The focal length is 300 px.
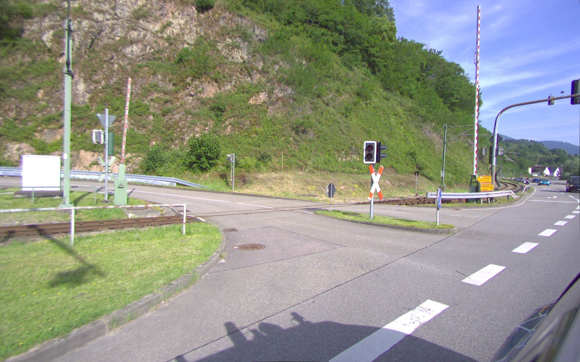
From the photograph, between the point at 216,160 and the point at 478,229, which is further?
the point at 216,160

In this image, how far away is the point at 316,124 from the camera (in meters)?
33.7

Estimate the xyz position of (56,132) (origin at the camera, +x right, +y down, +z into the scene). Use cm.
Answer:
(-2326, -443, 3041)

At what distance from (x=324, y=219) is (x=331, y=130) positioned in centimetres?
2409

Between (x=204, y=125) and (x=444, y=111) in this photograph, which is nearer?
(x=204, y=125)

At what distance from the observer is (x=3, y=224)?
10.2 m

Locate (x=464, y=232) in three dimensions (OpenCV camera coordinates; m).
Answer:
(5.04, 1.49, 8.47)

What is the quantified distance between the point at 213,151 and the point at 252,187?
5402 mm

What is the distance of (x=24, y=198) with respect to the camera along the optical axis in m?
13.0

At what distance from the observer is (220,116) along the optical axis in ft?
110

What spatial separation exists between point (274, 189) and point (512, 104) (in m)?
16.2

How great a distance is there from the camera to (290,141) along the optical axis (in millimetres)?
30169

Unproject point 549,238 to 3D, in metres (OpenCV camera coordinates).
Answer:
(6.72, 1.49, 7.65)

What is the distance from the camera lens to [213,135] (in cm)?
2700

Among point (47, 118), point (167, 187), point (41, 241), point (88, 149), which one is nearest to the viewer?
point (41, 241)

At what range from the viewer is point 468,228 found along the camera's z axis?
905cm

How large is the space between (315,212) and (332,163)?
17597 mm

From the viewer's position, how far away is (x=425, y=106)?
1880 inches

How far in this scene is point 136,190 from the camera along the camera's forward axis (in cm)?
2096

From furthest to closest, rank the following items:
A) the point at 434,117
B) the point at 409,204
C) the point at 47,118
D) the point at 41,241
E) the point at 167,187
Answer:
the point at 434,117
the point at 47,118
the point at 167,187
the point at 409,204
the point at 41,241

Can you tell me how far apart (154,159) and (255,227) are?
21.0 meters

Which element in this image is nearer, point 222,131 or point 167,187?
point 167,187

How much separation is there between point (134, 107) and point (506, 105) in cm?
3368
